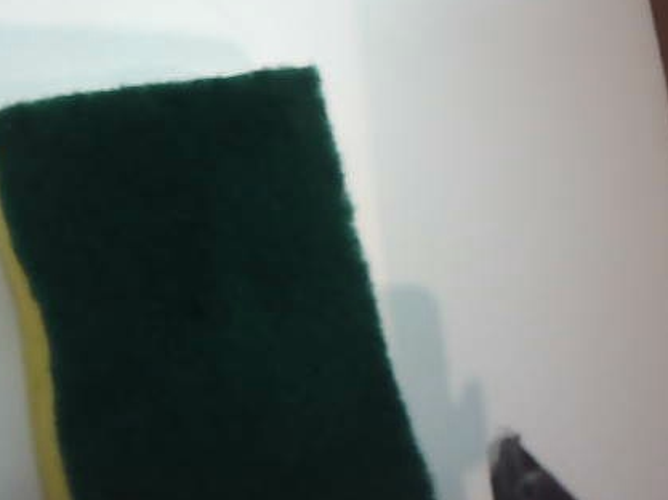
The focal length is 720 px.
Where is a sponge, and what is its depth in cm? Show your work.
Pixel: (220, 412)
Edge pixels: (27, 370), (372, 297)
Size in pixels = sqrt((372 - 27)^2 + (370 - 297)^2) = 353 px
Actual size: about 6.8 cm
Distance from the camera = focal length * actual size / size in pixels = 720 * 6.8 / 353 = 13.9 cm
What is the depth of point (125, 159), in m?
0.134
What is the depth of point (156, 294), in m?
0.132
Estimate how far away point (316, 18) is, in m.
0.193
